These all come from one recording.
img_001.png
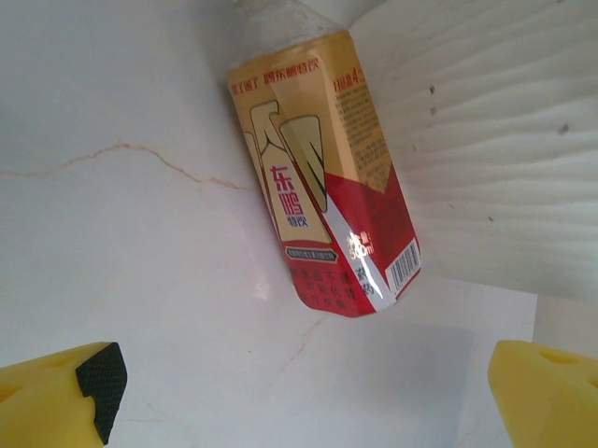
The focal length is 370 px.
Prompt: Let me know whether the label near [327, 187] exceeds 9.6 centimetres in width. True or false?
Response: false

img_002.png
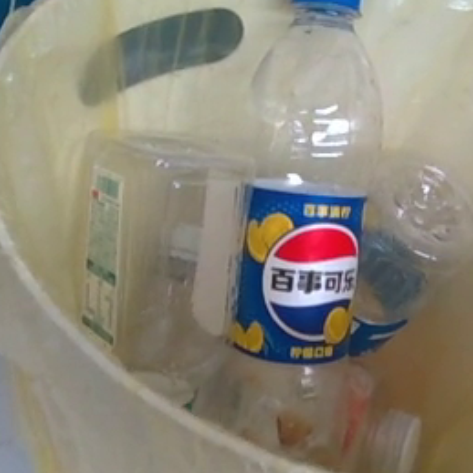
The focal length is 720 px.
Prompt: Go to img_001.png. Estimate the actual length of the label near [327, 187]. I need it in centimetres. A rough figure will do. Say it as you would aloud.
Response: thirteen centimetres

